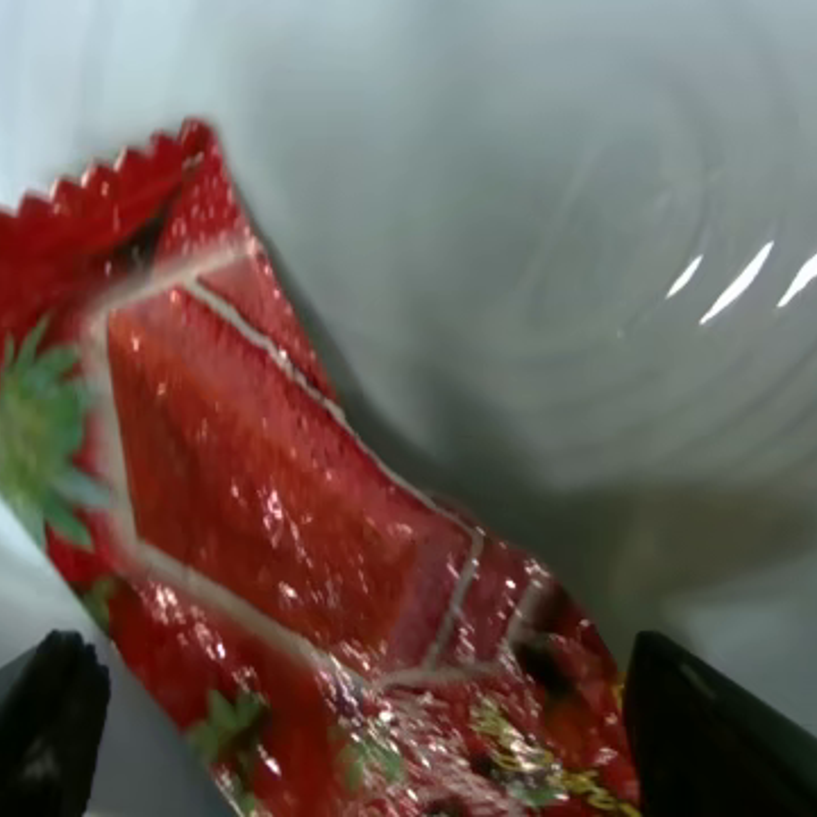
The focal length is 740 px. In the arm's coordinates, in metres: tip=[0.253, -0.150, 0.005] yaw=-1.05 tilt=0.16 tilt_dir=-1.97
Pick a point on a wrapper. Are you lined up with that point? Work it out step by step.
Wrapper: at (375, 668)
Where the gripper would land: (356, 671)
Error right in the picture ≈ 0.001 m
Error up in the picture ≈ 0.012 m
Picture right, in the arm's axes = (cos(yaw), sin(yaw)) = (cos(-1.05), sin(-1.05)) = (0.498, -0.867)
Picture up, in the arm's axes = (-sin(yaw), cos(yaw)) = (0.867, 0.498)
Move = error right · picture right + error up · picture up = 0.001 · (0.498, -0.867) + 0.012 · (0.867, 0.498) = (0.011, 0.005) m
Target = tip + move = (0.253, -0.150) + (0.011, 0.005) = (0.264, -0.145) m
Length of the move = √(0.011² + 0.005²) = 0.012 m
Lined up (within 0.02 m)? 0.012 < 0.02, so yes
